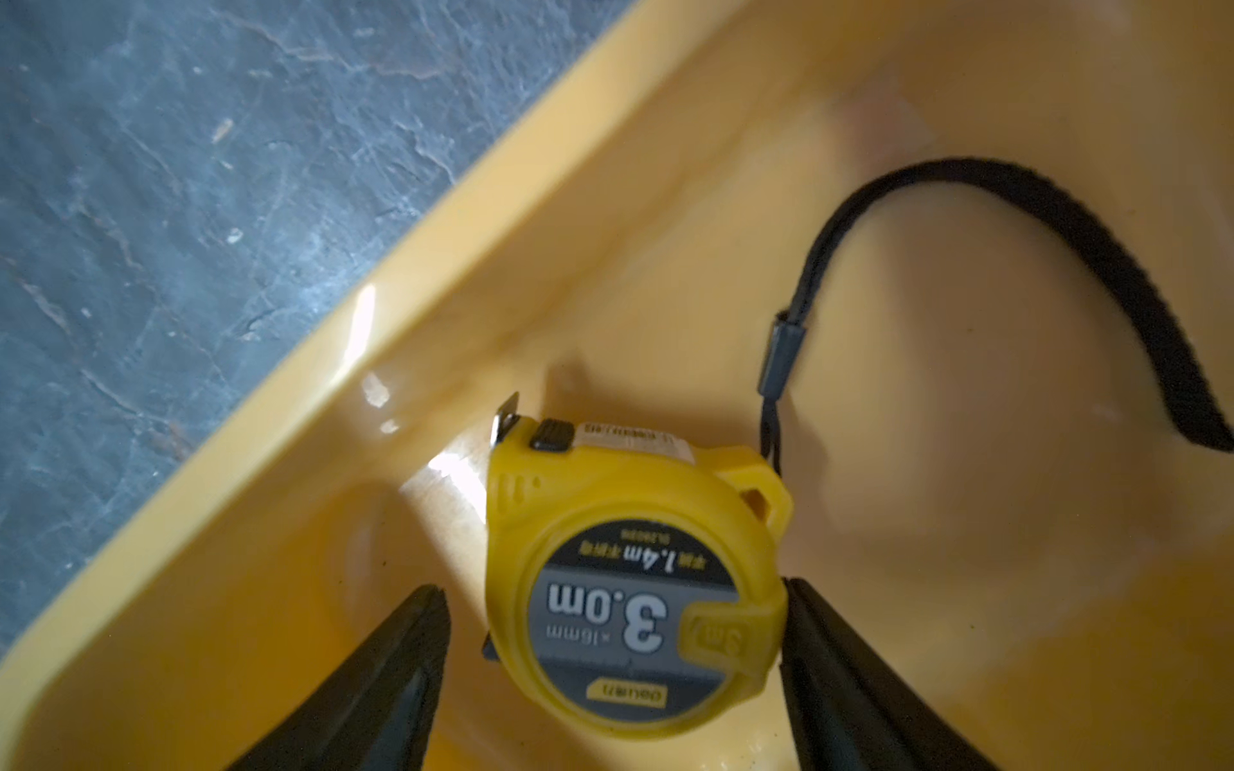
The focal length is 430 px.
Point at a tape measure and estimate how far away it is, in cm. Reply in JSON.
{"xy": [636, 598], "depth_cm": 8.0}
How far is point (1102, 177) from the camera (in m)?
0.095
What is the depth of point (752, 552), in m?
0.080
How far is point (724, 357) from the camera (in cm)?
10.5
